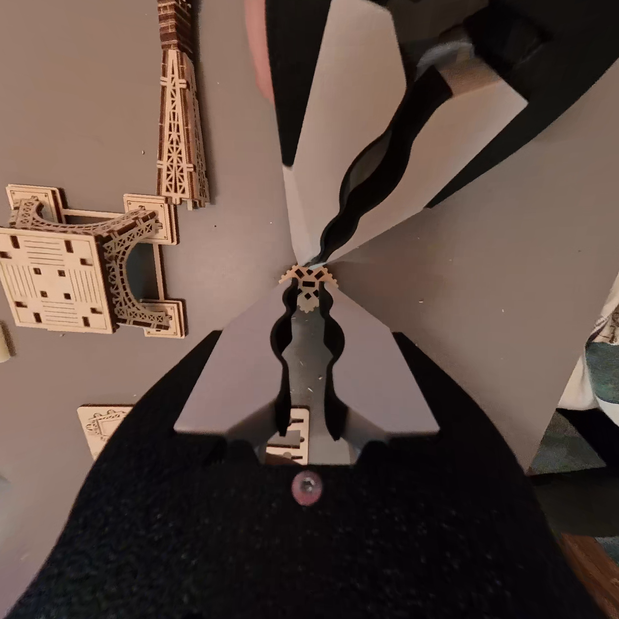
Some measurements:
Depth estimate for the surface at (344, 424), please. Round it. Don't use digits.

three inches

Depth estimate for the surface at (460, 48), please. Round it. Don't use digits.

three inches

Depth estimate for the surface at (594, 508), please. Round it. Don't use digits.

eleven inches

Depth estimate for the surface at (30, 415), please. Round it. Don't use digits.

seven inches

